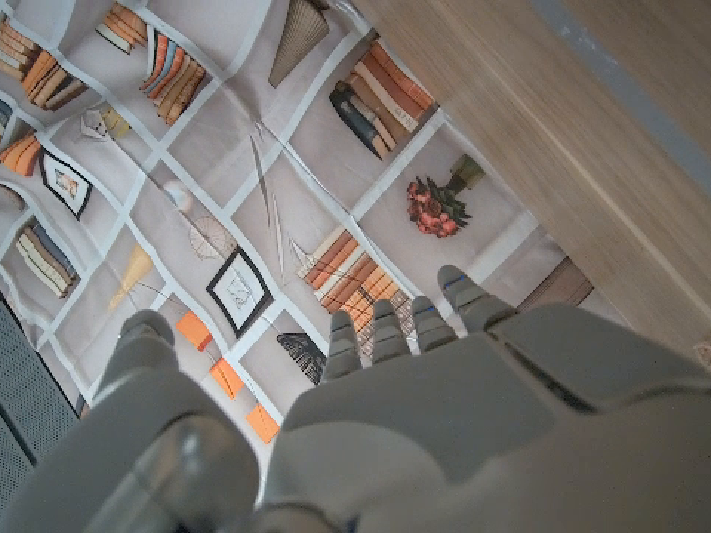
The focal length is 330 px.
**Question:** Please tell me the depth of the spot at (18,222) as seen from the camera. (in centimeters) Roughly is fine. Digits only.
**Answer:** 66

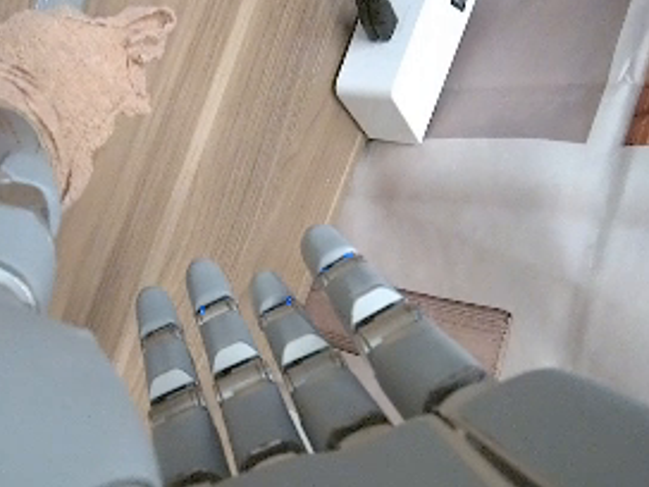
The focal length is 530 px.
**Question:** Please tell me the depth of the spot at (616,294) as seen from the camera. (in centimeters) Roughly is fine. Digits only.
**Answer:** 35

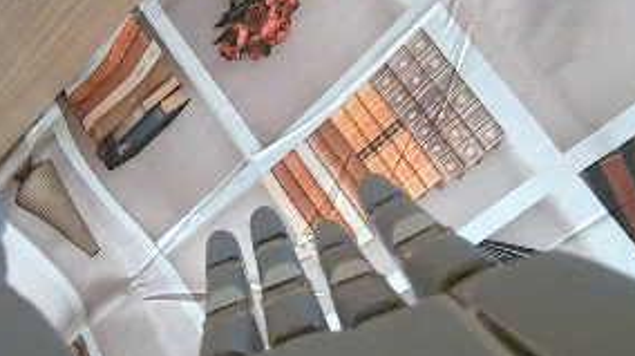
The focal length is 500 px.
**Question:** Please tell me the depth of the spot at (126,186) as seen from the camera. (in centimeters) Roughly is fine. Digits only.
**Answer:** 53

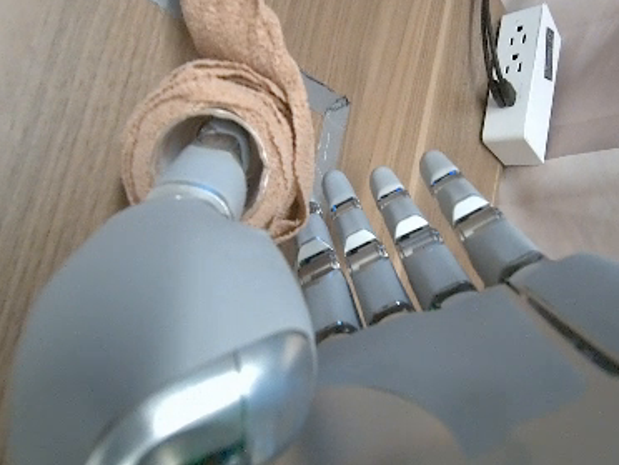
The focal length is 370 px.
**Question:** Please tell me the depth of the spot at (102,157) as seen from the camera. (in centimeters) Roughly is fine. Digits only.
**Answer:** 16

